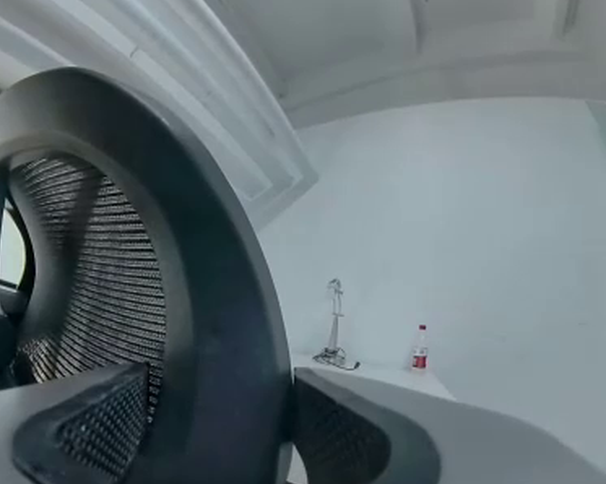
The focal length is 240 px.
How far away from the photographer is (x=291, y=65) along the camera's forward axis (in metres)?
2.109

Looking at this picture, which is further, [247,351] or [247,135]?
[247,135]

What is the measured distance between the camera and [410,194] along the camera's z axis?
150.5cm

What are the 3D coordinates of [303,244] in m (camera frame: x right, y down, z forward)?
(0.002, 0.015, 1.634)

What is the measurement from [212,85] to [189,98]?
152 mm

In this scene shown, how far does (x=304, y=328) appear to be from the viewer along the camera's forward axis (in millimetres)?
1446

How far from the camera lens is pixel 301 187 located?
5.843ft

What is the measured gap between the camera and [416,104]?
5.551 feet

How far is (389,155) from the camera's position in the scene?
1633 millimetres

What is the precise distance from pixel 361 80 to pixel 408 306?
1807 millimetres

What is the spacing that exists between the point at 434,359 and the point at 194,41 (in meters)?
1.768

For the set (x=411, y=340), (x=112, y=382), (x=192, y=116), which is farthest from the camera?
(x=411, y=340)

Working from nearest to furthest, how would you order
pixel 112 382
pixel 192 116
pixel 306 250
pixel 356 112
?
pixel 112 382 < pixel 192 116 < pixel 306 250 < pixel 356 112

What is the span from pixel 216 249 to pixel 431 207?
1.581m

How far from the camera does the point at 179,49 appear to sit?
74.1 cm

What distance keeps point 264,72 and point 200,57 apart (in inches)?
53.76

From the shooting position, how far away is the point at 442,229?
54.40 inches

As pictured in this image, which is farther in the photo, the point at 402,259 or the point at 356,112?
the point at 356,112

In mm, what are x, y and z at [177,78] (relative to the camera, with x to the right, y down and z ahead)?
(-492, -730, 867)

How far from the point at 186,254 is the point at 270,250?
163.3 centimetres

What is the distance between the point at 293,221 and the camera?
1.714m

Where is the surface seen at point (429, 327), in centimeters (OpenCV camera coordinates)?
(66.8, 42.1, 124.6)

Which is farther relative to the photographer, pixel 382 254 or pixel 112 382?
pixel 382 254
